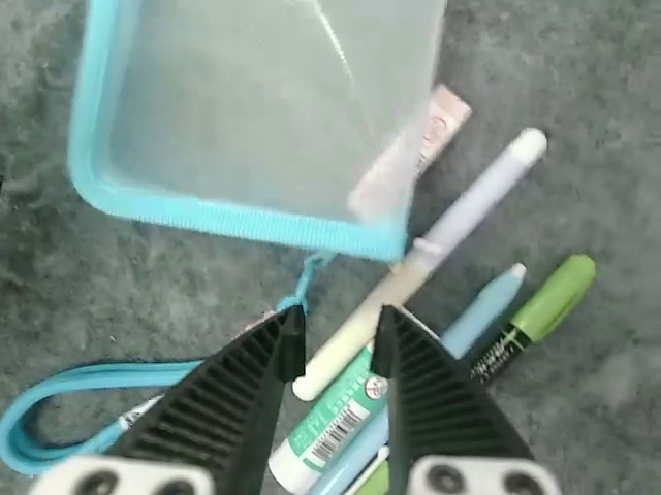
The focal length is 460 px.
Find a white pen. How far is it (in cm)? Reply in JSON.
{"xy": [428, 253], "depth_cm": 18.3}
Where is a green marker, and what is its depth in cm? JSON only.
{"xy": [563, 291], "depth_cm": 18.7}
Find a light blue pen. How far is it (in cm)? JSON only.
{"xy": [497, 296], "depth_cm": 18.9}
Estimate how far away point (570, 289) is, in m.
0.19
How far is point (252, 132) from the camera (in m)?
0.19
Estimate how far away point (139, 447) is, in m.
0.08
